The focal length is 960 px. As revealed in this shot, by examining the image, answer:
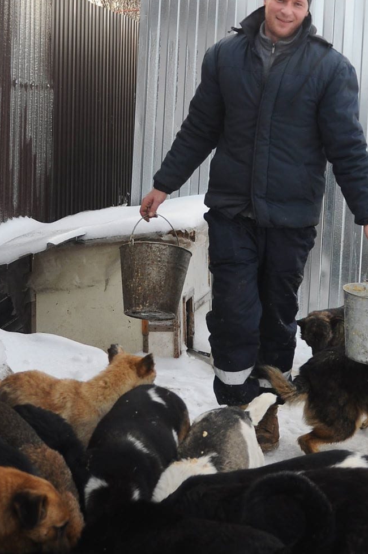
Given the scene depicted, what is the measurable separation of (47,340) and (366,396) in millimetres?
2387

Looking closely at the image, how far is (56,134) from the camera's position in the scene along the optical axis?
9.57m

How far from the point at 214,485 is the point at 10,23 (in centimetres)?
546

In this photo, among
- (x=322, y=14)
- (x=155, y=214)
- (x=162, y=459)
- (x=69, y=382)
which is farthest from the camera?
(x=322, y=14)

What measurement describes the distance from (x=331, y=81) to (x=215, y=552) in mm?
3524

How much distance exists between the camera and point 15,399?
5.29 m

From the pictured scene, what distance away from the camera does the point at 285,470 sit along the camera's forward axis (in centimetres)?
379

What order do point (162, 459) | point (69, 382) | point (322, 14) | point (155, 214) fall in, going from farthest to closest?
1. point (322, 14)
2. point (155, 214)
3. point (69, 382)
4. point (162, 459)

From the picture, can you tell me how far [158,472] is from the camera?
4.40 metres

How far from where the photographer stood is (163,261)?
6.35 meters

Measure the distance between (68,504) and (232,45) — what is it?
3456 mm

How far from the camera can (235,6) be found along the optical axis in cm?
865

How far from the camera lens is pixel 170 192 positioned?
6386 mm

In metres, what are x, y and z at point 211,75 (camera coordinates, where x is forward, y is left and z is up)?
(6.21, -0.18, 1.31)

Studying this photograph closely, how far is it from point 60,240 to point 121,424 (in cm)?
279

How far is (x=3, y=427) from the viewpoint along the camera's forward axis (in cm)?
451

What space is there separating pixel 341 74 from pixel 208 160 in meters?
3.14

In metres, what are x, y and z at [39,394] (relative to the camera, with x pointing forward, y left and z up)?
(5.33, 0.79, -0.64)

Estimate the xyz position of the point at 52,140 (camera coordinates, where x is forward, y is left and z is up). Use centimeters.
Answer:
(944, 130, 135)

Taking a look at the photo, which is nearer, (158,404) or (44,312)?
(158,404)

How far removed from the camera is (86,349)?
7.06 meters

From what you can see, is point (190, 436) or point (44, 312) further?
point (44, 312)

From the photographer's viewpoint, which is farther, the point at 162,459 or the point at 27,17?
the point at 27,17
